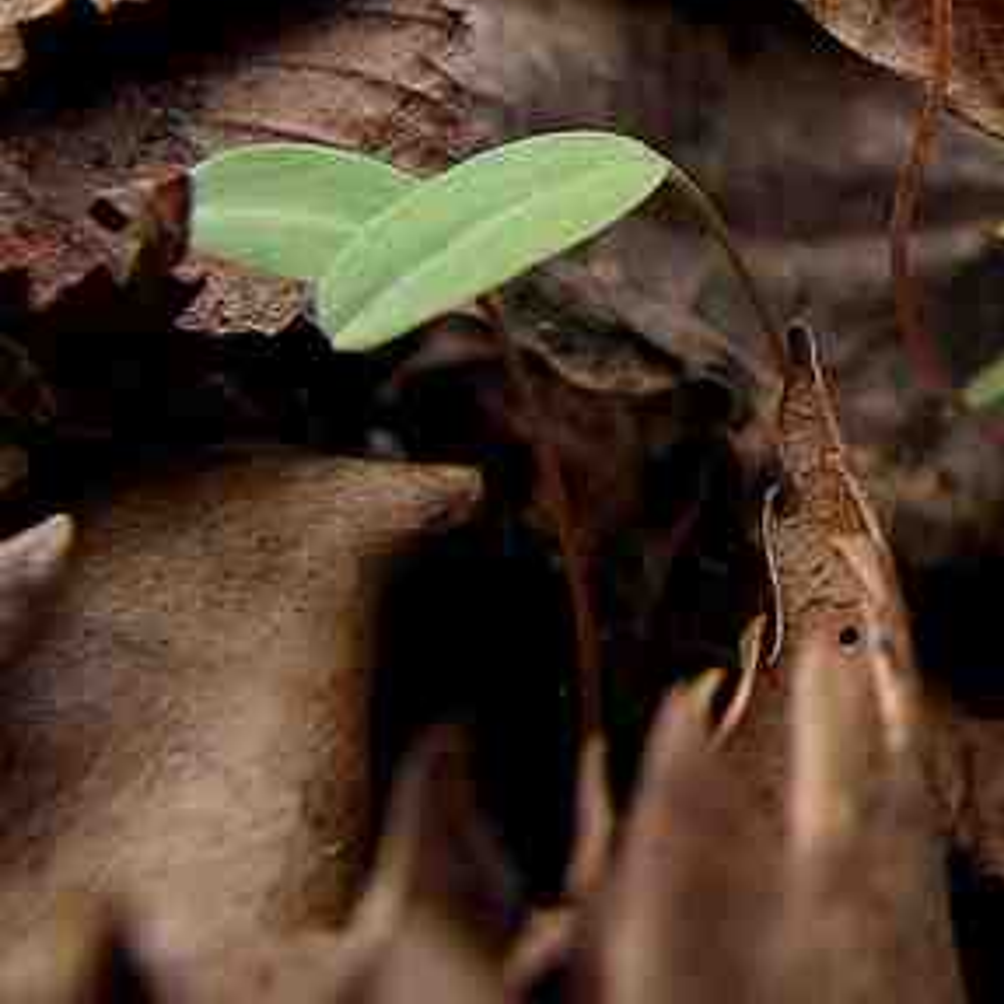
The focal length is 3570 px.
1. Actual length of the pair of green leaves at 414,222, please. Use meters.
around 0.019 m
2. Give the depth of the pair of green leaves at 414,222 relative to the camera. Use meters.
around 0.141 m
